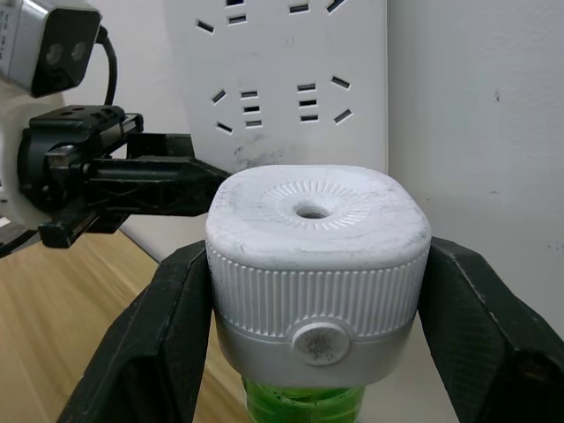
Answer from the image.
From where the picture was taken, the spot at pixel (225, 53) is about 12 centimeters away.
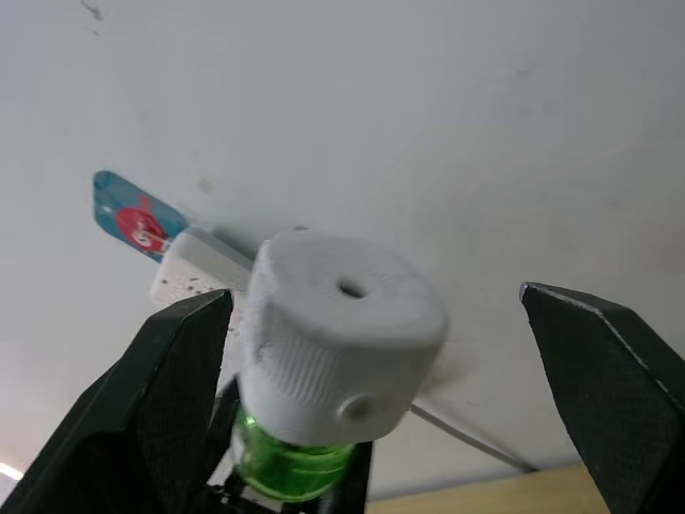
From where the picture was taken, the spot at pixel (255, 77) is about 21 centimeters away.
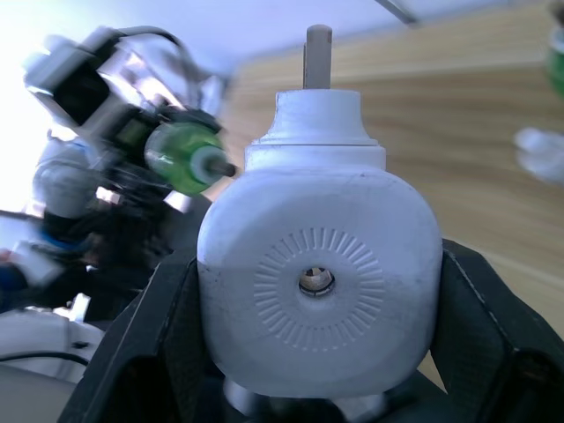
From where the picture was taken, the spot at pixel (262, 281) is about 8 centimeters away.
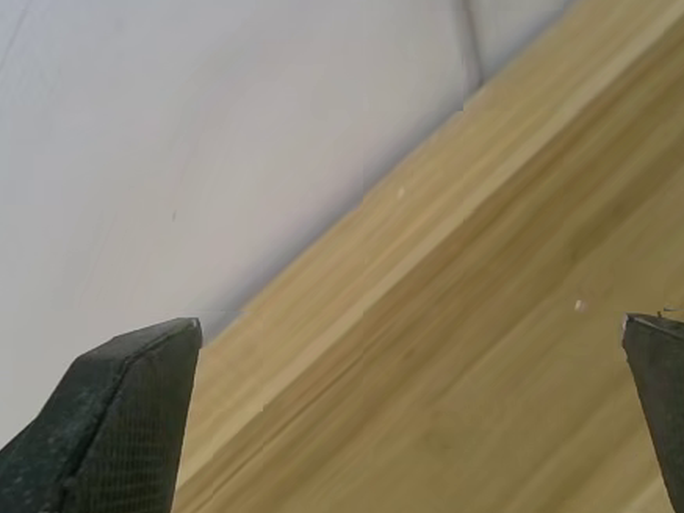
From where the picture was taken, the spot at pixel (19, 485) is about 6 centimeters away.
